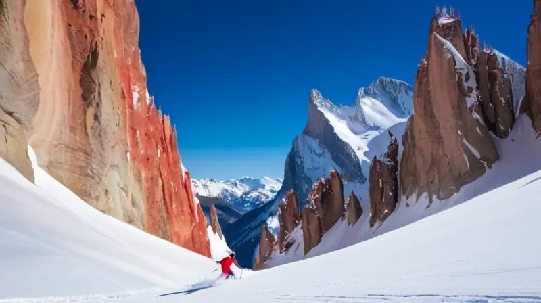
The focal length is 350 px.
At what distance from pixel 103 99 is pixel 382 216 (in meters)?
52.4

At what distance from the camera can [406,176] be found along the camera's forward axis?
60156mm

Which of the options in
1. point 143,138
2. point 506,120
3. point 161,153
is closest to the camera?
point 143,138

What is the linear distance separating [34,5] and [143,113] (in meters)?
17.6

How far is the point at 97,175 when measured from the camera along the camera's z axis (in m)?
21.9

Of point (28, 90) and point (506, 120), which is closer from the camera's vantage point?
point (28, 90)

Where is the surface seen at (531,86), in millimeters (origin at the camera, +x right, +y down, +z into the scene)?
(32973, -8147, 44688)

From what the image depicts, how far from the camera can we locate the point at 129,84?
32.8 metres

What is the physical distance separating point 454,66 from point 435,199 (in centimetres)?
1890

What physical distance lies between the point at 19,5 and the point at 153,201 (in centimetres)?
2174

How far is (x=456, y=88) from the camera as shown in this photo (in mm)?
49250

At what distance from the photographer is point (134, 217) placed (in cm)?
2559

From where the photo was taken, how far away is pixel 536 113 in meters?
44.6

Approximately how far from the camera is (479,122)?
4819 centimetres

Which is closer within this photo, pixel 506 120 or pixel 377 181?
pixel 506 120

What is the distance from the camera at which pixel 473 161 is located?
46.7 m

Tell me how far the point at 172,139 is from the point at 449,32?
47.0m

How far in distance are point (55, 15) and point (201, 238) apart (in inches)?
1456

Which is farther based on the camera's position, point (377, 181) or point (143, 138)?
point (377, 181)

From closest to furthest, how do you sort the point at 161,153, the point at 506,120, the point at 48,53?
1. the point at 48,53
2. the point at 161,153
3. the point at 506,120

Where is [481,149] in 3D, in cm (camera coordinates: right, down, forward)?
(2789, -31, 4675)

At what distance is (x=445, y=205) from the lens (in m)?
46.3

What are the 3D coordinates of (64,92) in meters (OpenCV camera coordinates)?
(-12.02, -3.41, 20.67)
